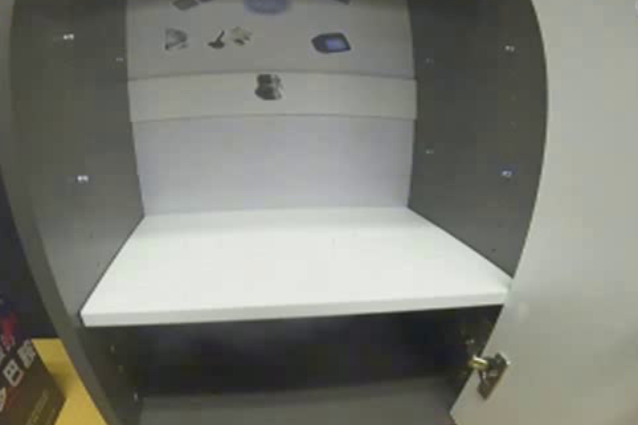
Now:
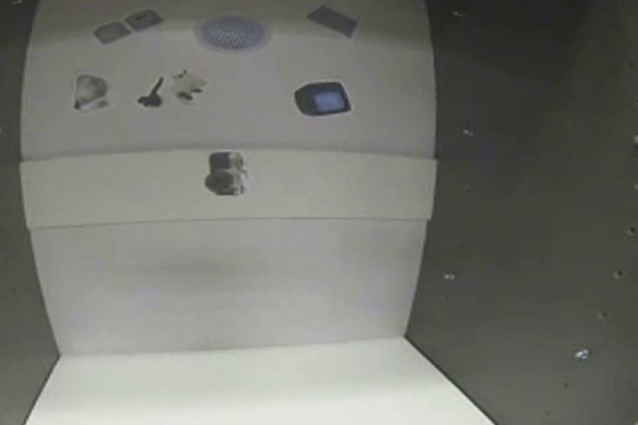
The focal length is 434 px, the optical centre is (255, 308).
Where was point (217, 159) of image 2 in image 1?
[262, 78]
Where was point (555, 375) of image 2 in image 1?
[491, 195]
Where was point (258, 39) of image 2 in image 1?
[285, 6]
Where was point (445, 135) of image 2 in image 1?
[419, 62]
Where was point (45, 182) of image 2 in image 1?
[145, 93]
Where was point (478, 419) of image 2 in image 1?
[452, 245]
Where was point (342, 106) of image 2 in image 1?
[345, 47]
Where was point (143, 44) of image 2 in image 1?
[207, 10]
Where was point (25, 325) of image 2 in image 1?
[125, 189]
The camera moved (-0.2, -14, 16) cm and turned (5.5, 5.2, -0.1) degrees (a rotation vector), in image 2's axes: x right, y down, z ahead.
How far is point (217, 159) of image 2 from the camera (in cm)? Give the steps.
In image 1: (262, 78)
Lens distortion: too large to triangulate
Depth by eye ≈ 35.6 cm
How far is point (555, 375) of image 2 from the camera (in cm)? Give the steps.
In image 1: (491, 195)
Lens distortion: too large to triangulate
Depth by eye ≈ 23.5 cm
